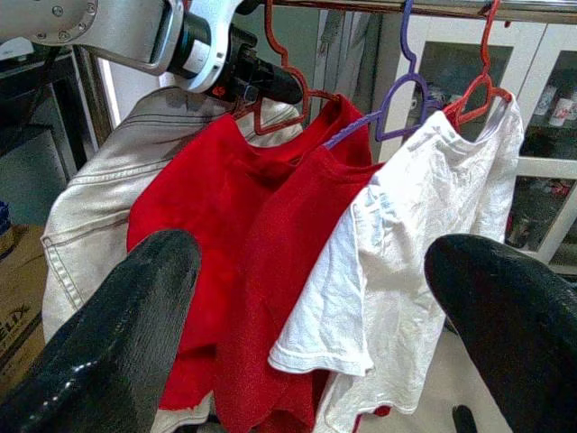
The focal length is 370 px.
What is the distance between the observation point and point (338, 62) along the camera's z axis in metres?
1.219

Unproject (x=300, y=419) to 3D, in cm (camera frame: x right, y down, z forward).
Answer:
(1.6, 23.8, 41.4)

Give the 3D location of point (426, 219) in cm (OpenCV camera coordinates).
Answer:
(13.4, 0.9, 35.0)

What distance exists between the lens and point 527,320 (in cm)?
6.7

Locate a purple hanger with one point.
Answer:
(407, 99)

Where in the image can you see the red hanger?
(283, 55)

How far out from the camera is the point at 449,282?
9.5cm

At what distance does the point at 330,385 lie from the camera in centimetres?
40.0

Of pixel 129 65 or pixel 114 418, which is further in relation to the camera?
pixel 129 65

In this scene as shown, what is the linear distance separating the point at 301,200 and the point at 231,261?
111mm

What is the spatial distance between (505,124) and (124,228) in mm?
439

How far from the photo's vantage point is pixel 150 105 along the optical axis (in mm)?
329

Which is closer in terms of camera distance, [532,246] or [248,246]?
[248,246]

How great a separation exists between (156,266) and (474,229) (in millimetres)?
549

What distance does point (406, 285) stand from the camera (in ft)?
1.239

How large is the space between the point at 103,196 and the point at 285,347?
0.704 ft

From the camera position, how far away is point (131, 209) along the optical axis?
32.3 centimetres

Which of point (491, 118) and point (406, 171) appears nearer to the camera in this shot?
point (406, 171)

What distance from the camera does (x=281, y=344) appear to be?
336 mm
